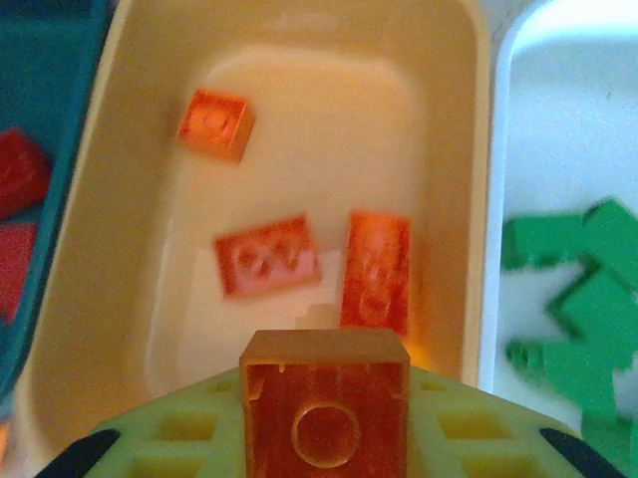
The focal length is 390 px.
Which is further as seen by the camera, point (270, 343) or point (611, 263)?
point (611, 263)

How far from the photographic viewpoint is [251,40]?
215 millimetres

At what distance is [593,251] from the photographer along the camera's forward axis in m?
0.191

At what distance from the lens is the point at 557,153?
21.5cm

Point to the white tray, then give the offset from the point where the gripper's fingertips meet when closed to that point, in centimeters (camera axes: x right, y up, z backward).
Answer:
(568, 119), offset (13.8, 10.4, -12.4)

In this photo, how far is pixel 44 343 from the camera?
0.142 metres

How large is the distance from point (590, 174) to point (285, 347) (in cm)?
21.9

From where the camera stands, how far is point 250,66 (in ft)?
0.735

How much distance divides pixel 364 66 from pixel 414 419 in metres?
0.208

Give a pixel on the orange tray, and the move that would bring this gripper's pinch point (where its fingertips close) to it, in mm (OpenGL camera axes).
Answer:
(448,119), offset (60, 94, -95)

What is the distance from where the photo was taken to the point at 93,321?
0.548ft

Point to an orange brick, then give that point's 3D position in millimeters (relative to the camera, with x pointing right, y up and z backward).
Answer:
(324,397), at (1, -27, -68)

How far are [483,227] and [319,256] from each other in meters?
0.088

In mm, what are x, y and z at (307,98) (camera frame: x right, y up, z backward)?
(-7, 84, -225)

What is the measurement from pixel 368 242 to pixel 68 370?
13.8cm

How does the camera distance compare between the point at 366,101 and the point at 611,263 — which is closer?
the point at 611,263

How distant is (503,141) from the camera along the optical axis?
6.08 inches

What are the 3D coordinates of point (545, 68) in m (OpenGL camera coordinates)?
(0.116, 0.090, -0.199)

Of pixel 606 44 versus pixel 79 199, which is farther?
pixel 606 44

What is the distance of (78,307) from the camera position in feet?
0.517
